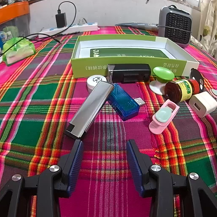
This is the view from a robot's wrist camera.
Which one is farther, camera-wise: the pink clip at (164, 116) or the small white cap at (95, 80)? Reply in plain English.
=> Of the pink clip at (164, 116) and the small white cap at (95, 80), the more remote from the camera is the small white cap.
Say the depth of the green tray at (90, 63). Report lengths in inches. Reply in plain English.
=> The camera sees the green tray at (90, 63) at a depth of 7.5 in.
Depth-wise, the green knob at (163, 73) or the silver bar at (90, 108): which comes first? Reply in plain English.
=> In this photo, of the green knob at (163, 73) and the silver bar at (90, 108), the one closer to the camera is the silver bar.
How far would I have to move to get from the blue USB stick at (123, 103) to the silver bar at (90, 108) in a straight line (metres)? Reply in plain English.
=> The segment joining the blue USB stick at (123, 103) and the silver bar at (90, 108) has a length of 0.038 m.
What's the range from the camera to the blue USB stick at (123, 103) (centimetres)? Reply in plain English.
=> The camera sees the blue USB stick at (123, 103) at a depth of 14.9 cm.
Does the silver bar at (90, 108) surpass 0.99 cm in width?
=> yep
